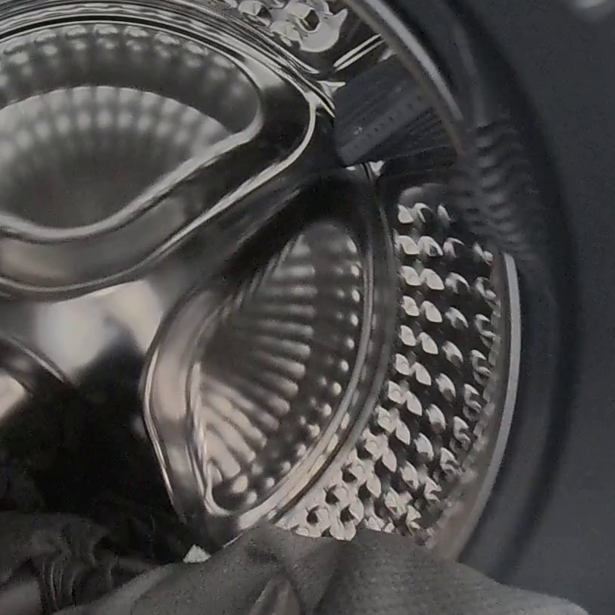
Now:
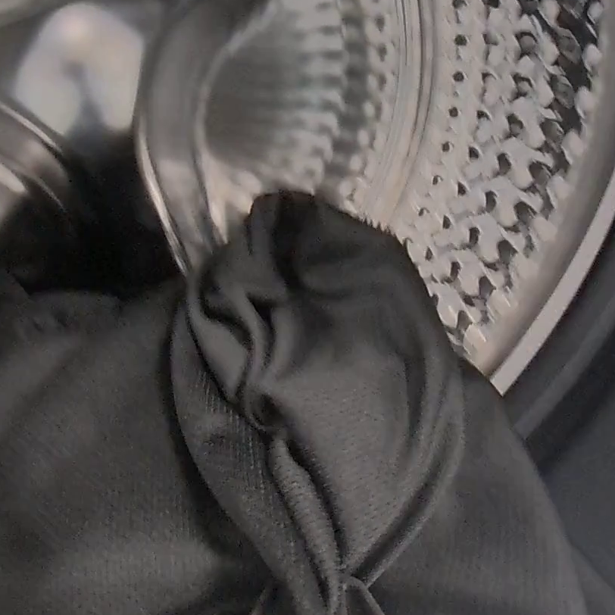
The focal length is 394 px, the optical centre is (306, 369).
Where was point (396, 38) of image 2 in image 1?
[354, 302]
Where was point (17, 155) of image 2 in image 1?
[43, 388]
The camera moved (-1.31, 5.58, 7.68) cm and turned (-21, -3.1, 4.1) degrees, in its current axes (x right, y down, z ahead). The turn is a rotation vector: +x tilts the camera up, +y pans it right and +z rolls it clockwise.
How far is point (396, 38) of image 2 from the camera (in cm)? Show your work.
Same point in image 1: (354, 302)
Lens distortion: too large to triangulate
Depth by eye ≈ 23.6 cm
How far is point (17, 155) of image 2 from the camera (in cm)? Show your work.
Same point in image 1: (43, 388)
Lens distortion: too large to triangulate
Depth by eye ≈ 17.6 cm
